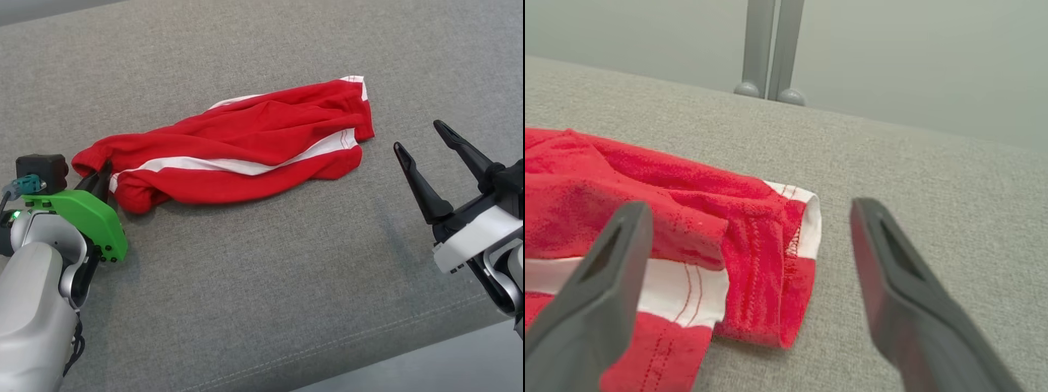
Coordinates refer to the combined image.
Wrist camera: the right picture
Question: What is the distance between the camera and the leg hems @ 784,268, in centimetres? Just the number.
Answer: 23.4

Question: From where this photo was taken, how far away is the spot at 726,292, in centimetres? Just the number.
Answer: 21.9

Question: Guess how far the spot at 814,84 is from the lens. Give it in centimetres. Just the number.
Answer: 73.7

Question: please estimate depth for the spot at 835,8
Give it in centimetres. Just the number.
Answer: 66.8

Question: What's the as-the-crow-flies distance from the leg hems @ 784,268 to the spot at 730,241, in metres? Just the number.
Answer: 0.028

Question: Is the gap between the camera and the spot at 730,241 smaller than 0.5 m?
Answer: Yes.

